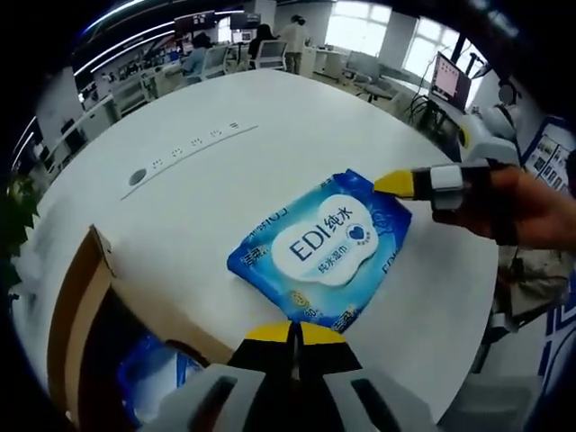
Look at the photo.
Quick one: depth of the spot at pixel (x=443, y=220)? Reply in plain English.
The spot at pixel (x=443, y=220) has a depth from the camera of 16.1 centimetres.
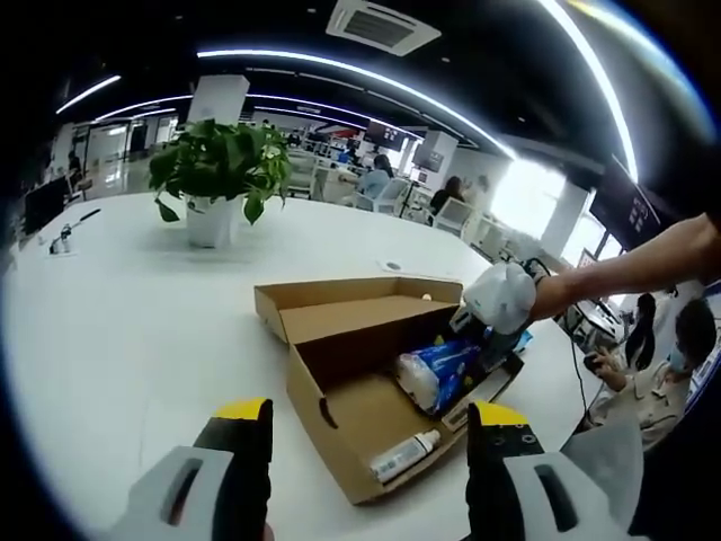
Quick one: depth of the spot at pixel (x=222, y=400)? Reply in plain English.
The spot at pixel (x=222, y=400) has a depth from the camera of 21.2 centimetres.
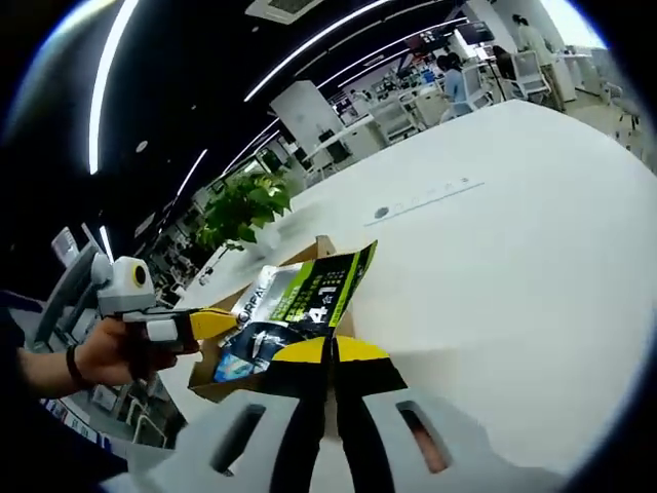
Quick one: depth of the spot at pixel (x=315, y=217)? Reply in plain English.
The spot at pixel (x=315, y=217) has a depth from the camera of 75.5 centimetres.
